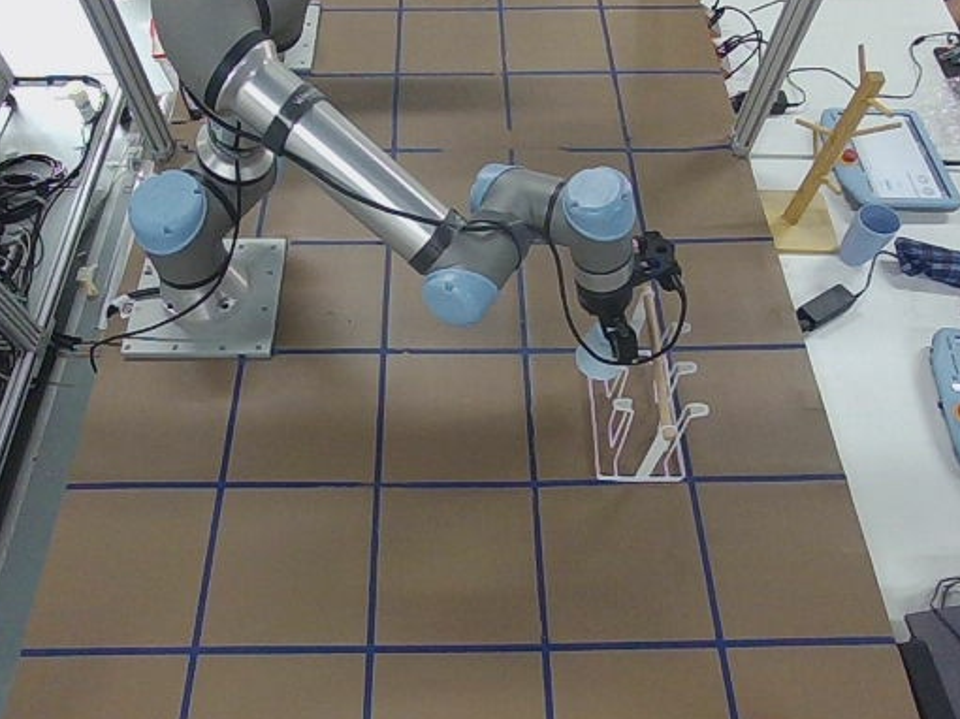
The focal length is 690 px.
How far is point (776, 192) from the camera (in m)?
1.45
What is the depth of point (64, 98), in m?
2.45
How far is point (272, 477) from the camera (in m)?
1.07
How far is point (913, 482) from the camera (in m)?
1.14
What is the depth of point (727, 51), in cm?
163.3
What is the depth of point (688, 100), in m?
1.49
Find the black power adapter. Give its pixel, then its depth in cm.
(823, 307), 128.3 cm
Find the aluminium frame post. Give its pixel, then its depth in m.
(800, 10), 1.142 m
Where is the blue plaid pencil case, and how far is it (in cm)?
(927, 262), 131.4 cm
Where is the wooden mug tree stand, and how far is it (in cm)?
(806, 219), 140.0 cm
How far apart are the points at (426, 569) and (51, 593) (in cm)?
53.0
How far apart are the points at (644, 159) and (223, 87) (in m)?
0.95
